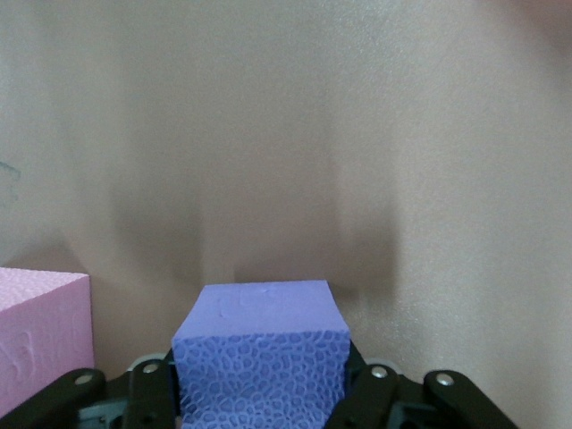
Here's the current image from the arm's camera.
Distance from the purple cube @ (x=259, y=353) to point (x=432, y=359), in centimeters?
9.9 cm
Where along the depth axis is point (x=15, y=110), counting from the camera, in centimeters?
18.6 cm
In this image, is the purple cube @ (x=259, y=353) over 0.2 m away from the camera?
nope
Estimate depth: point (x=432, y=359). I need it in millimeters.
169 mm
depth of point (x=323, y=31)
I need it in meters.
0.158 m
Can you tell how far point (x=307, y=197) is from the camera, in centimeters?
16.8 cm
